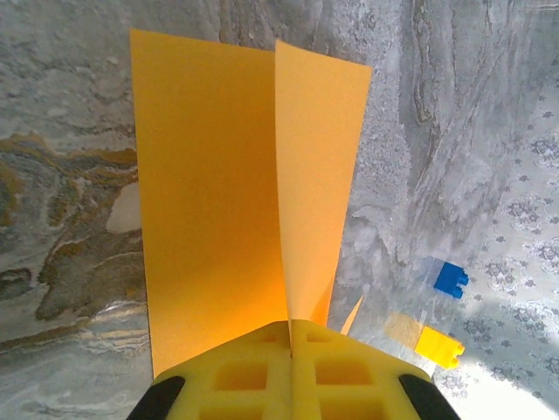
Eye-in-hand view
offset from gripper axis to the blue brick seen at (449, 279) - Right: 173 millimeters, then down: 151 millimeters.
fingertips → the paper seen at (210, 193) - 45 millimeters.
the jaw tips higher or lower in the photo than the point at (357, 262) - Lower.
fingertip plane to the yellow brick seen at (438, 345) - 213 millimeters.
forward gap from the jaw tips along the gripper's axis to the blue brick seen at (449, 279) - 229 millimeters.
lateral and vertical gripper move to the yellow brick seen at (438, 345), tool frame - Right: 171 millimeters, then down: 230 millimeters.
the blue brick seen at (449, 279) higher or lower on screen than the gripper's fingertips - Higher.
